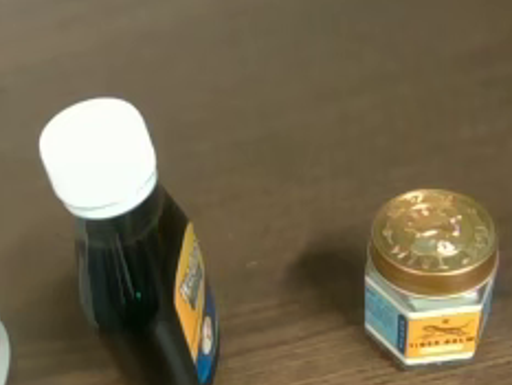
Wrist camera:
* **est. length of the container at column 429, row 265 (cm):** 5.9
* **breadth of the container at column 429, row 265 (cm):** 3.9
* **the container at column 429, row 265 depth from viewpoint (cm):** 21.7
